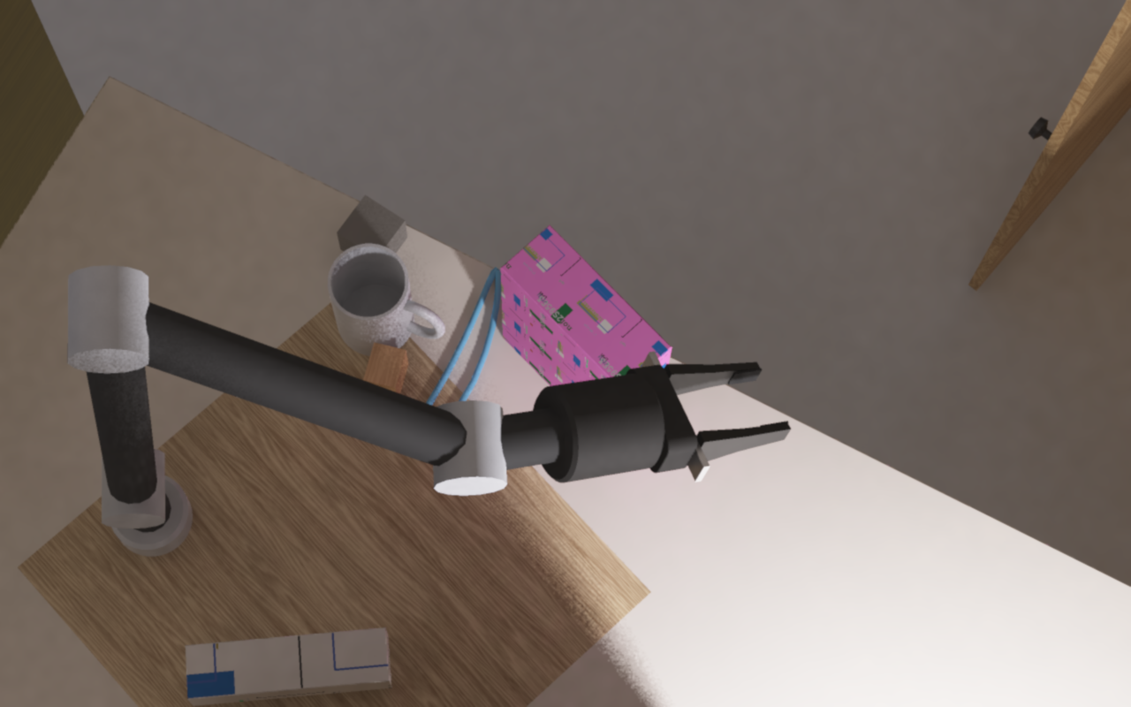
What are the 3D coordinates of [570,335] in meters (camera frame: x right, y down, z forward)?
(0.004, -0.015, 1.931)

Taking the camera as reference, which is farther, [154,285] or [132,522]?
[154,285]

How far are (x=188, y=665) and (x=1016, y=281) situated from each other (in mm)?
1473

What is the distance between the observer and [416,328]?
2.104m

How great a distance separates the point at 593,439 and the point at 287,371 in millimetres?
249

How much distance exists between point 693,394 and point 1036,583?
0.355 metres

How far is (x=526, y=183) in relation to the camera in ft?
10.203

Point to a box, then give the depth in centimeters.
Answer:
(288, 666), 200.1 centimeters

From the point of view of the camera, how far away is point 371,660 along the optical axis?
2.003 metres

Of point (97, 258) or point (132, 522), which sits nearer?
point (132, 522)

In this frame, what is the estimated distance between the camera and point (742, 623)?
6.749 feet

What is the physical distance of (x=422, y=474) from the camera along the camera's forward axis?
2.094m

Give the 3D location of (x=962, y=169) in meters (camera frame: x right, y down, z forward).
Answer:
(0.541, -0.251, 3.127)

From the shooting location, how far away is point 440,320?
205.8 centimetres

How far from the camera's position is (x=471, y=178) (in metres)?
3.111

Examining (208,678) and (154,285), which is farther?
(154,285)

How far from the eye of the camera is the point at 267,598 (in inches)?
80.97
